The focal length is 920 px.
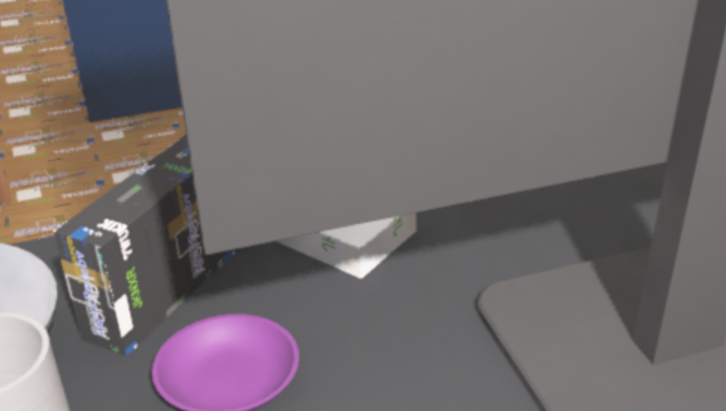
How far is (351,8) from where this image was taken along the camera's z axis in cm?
42.1

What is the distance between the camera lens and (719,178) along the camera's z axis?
51.6 centimetres

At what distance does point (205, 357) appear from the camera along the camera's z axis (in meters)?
0.615

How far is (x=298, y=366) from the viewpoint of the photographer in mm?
612

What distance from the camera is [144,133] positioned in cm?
236.2

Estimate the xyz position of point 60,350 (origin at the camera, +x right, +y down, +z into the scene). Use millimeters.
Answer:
(-203, 98, 632)

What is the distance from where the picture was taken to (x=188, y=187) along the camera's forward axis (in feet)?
2.108

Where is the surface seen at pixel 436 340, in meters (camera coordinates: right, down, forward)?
(0.051, 0.092, 0.630)

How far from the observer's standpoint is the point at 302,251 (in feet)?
2.348

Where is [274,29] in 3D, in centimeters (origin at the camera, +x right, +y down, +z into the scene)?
(-3.9, -7.8, 41.5)

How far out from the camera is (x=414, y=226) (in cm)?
73.2

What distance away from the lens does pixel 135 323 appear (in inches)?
24.58
